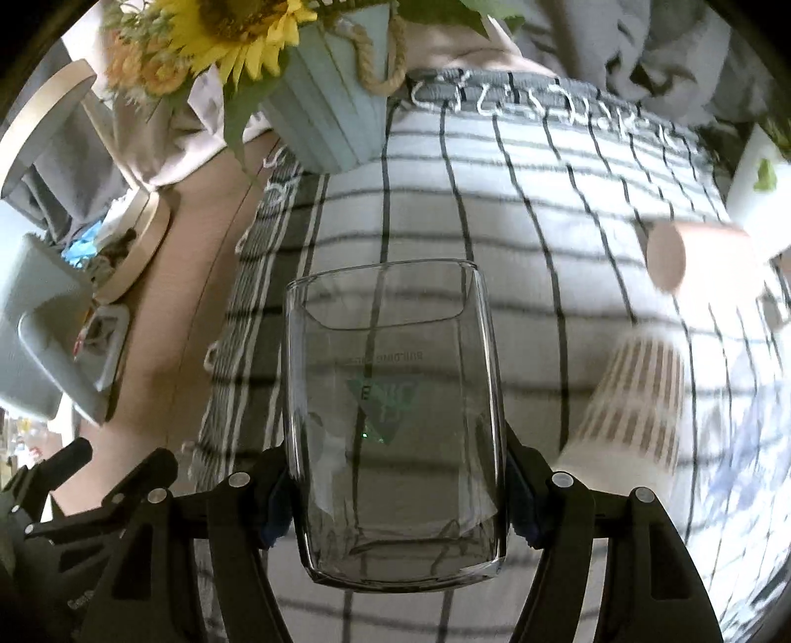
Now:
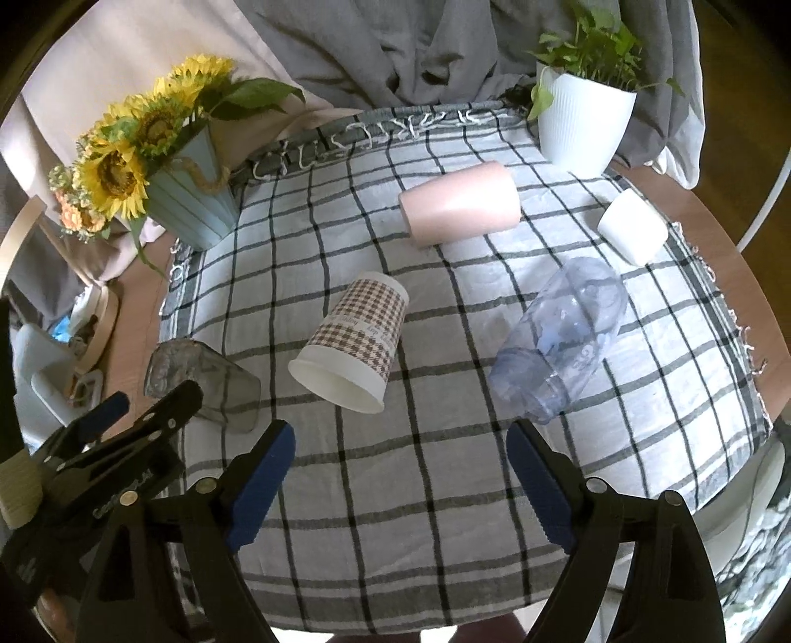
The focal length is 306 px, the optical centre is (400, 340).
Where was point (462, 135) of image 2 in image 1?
[662, 155]
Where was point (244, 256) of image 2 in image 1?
[406, 203]
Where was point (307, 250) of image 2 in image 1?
[518, 232]
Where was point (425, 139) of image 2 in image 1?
[630, 142]
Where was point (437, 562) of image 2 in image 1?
out of view
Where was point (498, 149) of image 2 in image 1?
[696, 189]
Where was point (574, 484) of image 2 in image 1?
on the gripper
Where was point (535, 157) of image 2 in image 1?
[724, 214]
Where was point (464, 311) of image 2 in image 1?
[694, 396]
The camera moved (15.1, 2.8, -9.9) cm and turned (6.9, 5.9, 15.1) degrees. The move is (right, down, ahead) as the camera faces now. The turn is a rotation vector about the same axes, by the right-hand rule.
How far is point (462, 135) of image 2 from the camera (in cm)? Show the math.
Same point in image 1: (662, 155)
Lens distortion: too large to triangulate
Depth by eye: about 39.3 cm
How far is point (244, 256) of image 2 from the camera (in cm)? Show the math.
Same point in image 1: (406, 203)
Lens distortion: too large to triangulate
Depth by eye: about 34.1 cm
